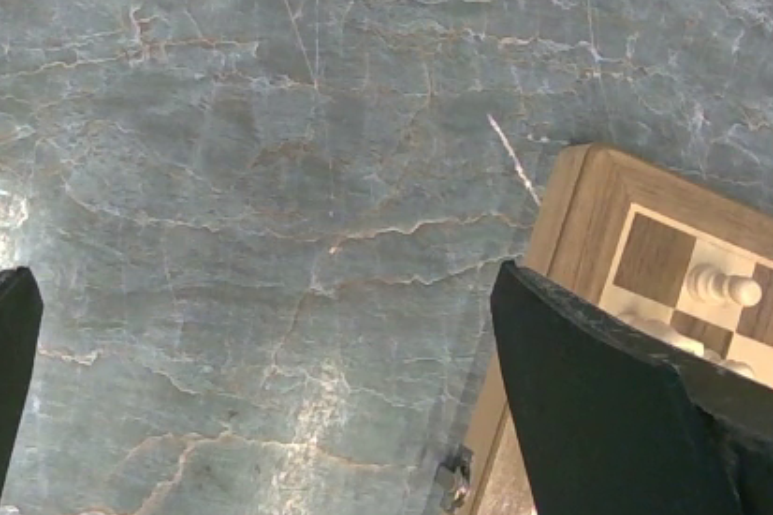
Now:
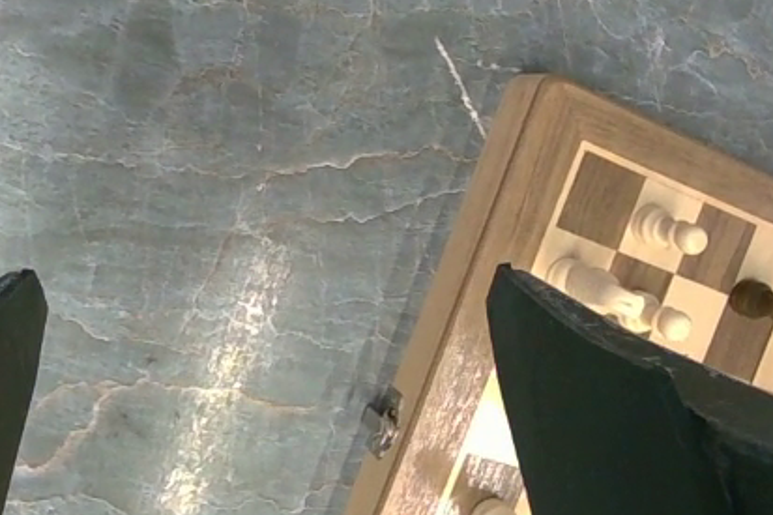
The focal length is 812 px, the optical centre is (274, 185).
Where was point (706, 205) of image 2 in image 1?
[758, 265]
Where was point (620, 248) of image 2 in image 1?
[677, 305]
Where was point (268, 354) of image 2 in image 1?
[343, 411]
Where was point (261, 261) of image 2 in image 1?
[334, 320]
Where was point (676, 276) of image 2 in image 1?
[736, 334]
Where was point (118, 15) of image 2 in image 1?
[205, 97]
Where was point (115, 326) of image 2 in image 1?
[200, 380]
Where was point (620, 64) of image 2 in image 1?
[663, 137]
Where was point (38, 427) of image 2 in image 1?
[127, 477]
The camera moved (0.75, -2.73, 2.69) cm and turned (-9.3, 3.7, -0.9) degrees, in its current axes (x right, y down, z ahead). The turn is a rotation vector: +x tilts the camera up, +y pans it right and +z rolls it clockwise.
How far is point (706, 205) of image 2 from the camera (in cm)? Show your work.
Match in image 1: (758, 265)
Lens distortion: small
Corrected for the turn = (758, 265) rotated by (9.3, -3.7, 0.9) degrees = (688, 139)
Disparity in y = 139 - 205 = -66 px
Pixels from centre = 139 - 185 = -46 px
Depth = (focal length * move down - pixels from centre * move ahead) / disparity = (812 * (-2.73) - (-46) * 2.69) / (-66) = (-2216.76 - (-123.74)) / (-66) = -2093.02 / (-66) = 31.7 cm
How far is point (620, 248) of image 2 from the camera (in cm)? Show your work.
Match in image 1: (677, 305)
Lens distortion: small
Corrected for the turn = (677, 305) rotated by (9.3, -3.7, 0.9) degrees = (609, 176)
Disparity in y = 176 - 248 = -72 px
Pixels from centre = 176 - 185 = -9 px
Depth = (focal length * move down - pixels from centre * move ahead) / disparity = (812 * (-2.73) - (-9) * 2.69) / (-72) = (-2216.76 - (-24.21)) / (-72) = -2192.55 / (-72) = 30.5 cm
